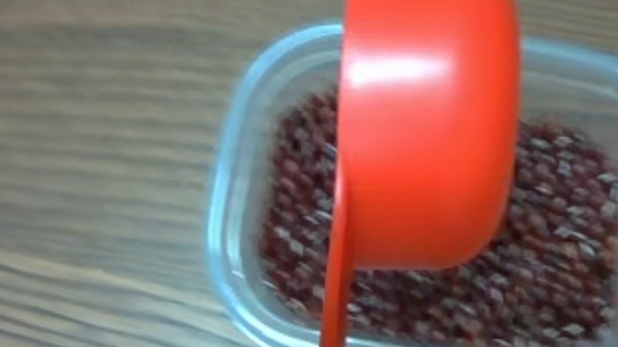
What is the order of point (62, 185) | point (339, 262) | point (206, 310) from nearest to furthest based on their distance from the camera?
point (339, 262) < point (206, 310) < point (62, 185)

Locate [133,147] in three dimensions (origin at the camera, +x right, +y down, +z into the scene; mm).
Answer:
(-79, -11, 299)

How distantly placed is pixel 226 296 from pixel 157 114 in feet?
0.419

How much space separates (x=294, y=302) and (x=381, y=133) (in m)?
0.148

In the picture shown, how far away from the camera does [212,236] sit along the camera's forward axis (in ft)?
0.681

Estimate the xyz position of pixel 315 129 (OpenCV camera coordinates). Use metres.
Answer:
(0.003, -0.016, 0.250)

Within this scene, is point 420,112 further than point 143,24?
No

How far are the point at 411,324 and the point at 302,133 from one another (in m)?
0.084

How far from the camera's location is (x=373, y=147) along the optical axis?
10.0 cm

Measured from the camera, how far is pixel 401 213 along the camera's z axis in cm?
10.4

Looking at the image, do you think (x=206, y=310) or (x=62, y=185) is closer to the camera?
(x=206, y=310)

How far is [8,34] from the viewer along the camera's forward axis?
32.1 centimetres

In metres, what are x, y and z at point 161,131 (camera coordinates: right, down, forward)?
(-0.067, -0.019, 0.300)

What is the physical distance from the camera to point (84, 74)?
311 millimetres

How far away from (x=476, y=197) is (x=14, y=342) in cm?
24.2

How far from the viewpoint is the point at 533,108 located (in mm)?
240

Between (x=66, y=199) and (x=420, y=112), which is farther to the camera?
(x=66, y=199)

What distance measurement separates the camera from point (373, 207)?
103 mm

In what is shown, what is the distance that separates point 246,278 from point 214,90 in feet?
0.403

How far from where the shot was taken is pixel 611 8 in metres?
0.299

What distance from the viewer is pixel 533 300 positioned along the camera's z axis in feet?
0.776

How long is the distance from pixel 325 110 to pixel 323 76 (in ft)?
0.045

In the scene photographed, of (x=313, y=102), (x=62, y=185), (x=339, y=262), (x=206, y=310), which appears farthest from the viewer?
(x=62, y=185)
